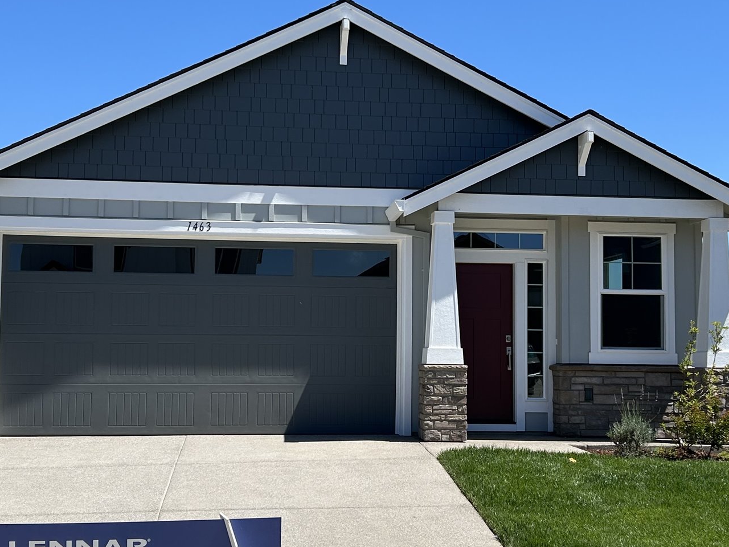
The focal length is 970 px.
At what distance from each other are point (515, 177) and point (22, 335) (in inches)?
254

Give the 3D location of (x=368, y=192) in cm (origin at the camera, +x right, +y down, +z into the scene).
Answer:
(6, -106, 1276)

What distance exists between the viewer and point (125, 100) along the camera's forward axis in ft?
40.6

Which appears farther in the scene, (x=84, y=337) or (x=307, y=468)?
(x=84, y=337)

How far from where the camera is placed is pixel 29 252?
12450mm

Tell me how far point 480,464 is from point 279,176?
4.89 m

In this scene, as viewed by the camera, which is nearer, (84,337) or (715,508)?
(715,508)

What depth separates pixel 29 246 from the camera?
12.5 m

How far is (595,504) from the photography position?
820cm

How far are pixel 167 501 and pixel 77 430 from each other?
4.07 metres

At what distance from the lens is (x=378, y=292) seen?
12680mm

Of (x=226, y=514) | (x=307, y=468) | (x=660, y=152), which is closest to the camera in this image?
(x=226, y=514)

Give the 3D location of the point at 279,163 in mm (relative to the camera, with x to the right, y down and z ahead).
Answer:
(-1108, -1436, 12747)

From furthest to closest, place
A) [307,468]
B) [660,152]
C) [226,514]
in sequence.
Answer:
[660,152] → [307,468] → [226,514]

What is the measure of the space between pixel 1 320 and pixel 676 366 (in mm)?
8633

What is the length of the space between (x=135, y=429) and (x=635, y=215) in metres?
6.85

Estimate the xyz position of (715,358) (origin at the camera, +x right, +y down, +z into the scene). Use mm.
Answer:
(4328, 1042, 11792)

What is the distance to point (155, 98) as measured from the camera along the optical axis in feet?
41.1

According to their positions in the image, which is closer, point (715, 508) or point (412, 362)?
point (715, 508)

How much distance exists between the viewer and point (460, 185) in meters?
11.7

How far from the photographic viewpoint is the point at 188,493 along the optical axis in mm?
8945

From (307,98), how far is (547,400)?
5156 mm

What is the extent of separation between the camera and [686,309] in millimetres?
12819
